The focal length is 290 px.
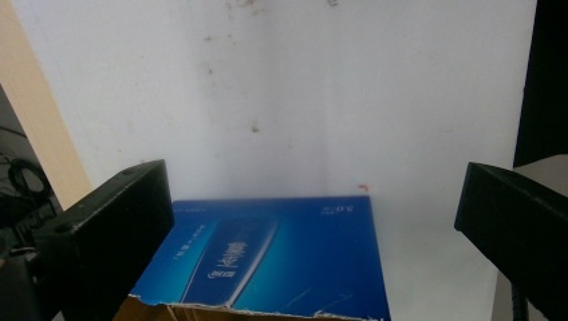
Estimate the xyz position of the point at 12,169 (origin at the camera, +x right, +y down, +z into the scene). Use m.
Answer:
(-1.222, 0.038, 1.299)

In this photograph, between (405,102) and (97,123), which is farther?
(97,123)

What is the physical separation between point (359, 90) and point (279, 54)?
0.086 metres

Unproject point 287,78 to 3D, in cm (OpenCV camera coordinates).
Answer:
(0.3, -8.3, 29.2)

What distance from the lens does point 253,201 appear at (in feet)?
1.143

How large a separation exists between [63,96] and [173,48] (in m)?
0.163

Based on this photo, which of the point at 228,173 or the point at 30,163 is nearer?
the point at 228,173

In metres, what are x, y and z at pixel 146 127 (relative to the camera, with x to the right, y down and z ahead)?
(-0.163, -0.039, 0.343)

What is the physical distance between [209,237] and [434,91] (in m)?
0.257

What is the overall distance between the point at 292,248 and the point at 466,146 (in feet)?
0.652

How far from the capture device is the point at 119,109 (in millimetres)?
340

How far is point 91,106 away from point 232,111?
0.580 ft

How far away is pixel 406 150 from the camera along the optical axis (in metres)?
0.299

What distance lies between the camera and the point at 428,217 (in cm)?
32.4

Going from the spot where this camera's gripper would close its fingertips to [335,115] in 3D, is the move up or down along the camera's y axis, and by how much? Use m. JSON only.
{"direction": "up", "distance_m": 0.054}

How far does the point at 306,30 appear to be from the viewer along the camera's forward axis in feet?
0.893

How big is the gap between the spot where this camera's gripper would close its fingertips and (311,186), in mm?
223

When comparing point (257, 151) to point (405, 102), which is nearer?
point (405, 102)

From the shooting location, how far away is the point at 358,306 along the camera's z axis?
18.9cm

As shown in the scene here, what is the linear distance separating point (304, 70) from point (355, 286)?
0.198 m

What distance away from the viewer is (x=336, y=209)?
307 millimetres

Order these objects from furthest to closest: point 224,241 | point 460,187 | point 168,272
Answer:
point 460,187 → point 224,241 → point 168,272

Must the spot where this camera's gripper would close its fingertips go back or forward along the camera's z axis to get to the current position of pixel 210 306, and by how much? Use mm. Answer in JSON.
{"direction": "forward", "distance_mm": 89}

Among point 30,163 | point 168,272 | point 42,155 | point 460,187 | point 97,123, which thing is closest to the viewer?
point 168,272

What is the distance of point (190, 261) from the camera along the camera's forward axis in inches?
9.93

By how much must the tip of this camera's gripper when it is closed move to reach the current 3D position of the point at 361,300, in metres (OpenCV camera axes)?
(0.042, 0.086, 0.080)

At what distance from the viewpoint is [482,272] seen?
13.37 inches
